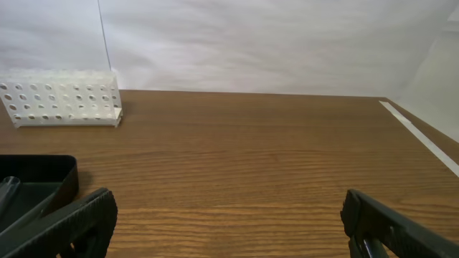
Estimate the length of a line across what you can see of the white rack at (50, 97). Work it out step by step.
Physical span ~ 10.0 cm
Opposite edges: (61, 70), (61, 124)
Apparent span = 124 - 70 = 54 px
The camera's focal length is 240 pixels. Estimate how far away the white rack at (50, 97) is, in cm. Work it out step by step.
Depth = focal length * physical span / apparent span = 240 * 10.0 / 54 = 44.4 cm
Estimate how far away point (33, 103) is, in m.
0.41
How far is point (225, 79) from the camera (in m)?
0.62
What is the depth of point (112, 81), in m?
0.42
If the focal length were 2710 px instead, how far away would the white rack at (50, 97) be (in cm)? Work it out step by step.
Depth = focal length * physical span / apparent span = 2710 * 10.0 / 54 = 501.9 cm
